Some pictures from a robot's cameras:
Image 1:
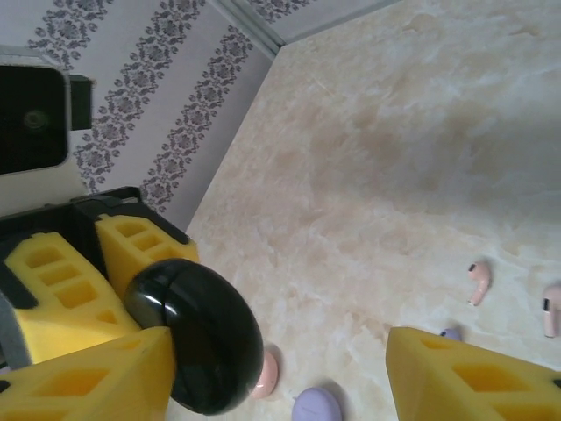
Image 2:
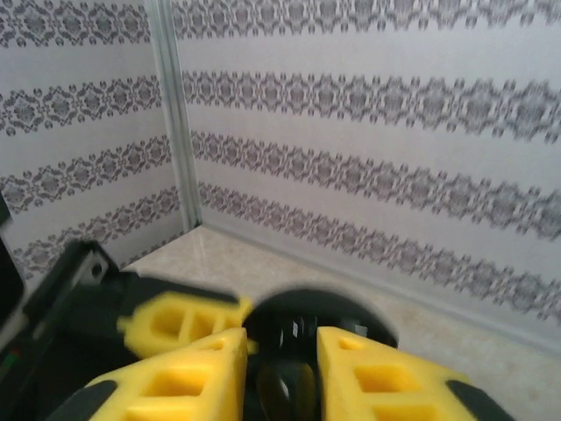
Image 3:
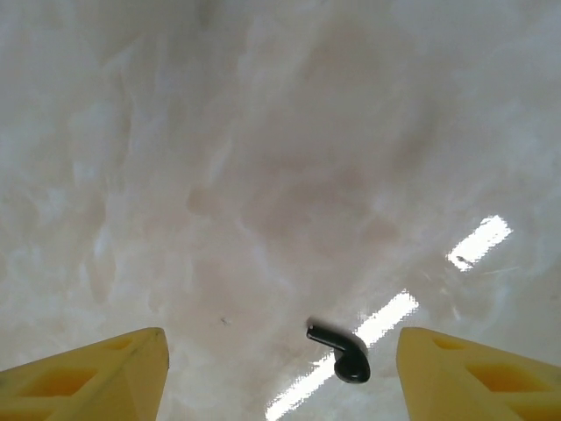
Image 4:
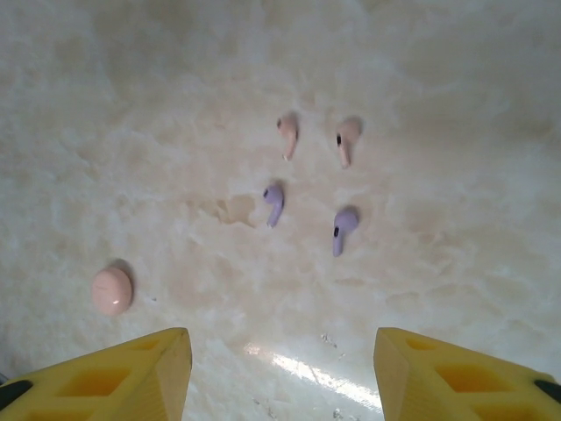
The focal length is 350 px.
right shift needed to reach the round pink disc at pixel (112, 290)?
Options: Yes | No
No
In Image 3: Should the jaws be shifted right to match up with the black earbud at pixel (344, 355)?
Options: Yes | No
Yes
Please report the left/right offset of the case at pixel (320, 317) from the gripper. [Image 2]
0.4 inches right
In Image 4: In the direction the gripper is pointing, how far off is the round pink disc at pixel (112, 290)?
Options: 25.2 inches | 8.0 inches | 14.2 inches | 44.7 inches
8.0 inches
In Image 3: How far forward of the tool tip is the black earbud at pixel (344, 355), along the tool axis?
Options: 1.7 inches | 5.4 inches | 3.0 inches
1.7 inches
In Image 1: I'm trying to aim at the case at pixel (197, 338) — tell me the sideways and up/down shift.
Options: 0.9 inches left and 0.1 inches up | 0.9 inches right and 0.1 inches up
0.9 inches left and 0.1 inches up
